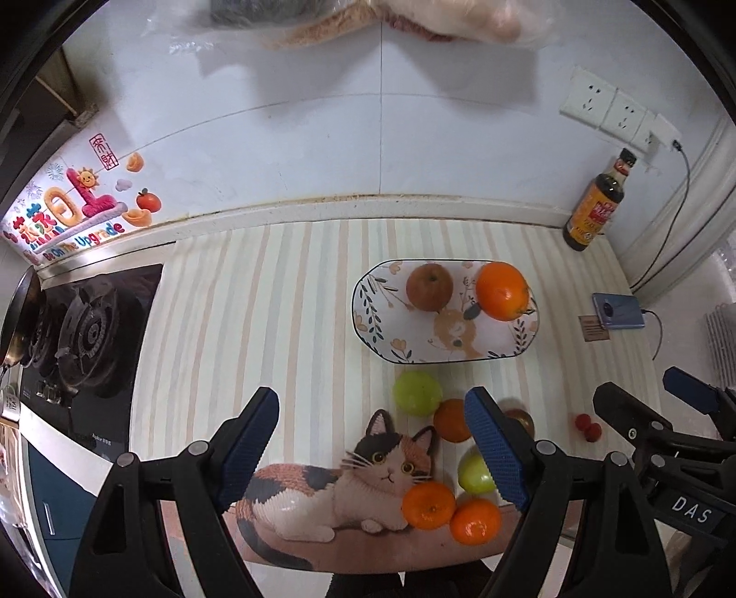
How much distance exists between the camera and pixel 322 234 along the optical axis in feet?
1.547

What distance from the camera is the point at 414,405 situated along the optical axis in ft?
1.006

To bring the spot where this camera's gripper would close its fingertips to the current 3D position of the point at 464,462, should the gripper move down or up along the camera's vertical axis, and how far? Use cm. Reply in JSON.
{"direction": "down", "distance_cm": 15.0}

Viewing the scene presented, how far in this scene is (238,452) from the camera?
0.074 metres

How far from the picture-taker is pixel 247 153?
0.350 m

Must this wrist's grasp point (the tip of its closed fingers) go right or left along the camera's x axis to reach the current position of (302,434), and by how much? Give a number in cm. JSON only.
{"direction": "left", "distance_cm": 8.7}

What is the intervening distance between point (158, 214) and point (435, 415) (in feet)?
1.992

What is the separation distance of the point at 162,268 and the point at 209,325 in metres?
0.200

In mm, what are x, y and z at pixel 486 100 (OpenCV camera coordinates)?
(158, -287, 279)

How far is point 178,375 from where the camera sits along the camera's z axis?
364mm

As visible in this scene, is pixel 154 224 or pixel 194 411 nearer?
pixel 194 411

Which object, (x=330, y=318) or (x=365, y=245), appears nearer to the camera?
(x=330, y=318)

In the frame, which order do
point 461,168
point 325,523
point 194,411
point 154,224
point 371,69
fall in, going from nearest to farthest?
point 371,69 < point 325,523 < point 194,411 < point 461,168 < point 154,224

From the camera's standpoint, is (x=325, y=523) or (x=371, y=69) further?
(x=325, y=523)

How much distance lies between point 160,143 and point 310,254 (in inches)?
12.91

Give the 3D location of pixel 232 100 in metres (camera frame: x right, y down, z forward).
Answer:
(-0.183, -0.282, 0.261)

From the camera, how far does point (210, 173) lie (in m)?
0.371

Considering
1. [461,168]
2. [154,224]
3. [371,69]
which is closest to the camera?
[371,69]

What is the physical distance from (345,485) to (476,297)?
1.061 ft

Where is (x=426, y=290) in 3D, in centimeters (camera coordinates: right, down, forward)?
(7.1, -2.8, 35.5)

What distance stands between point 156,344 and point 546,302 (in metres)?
0.673

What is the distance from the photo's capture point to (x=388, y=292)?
0.411 m

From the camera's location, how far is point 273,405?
10.7cm

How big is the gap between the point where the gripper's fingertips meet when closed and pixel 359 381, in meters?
0.242

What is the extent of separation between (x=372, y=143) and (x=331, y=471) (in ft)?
1.477

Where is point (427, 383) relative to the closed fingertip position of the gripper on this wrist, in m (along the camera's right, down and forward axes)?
(0.066, 0.046, 0.183)

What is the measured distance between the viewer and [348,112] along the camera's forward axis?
12.10 inches
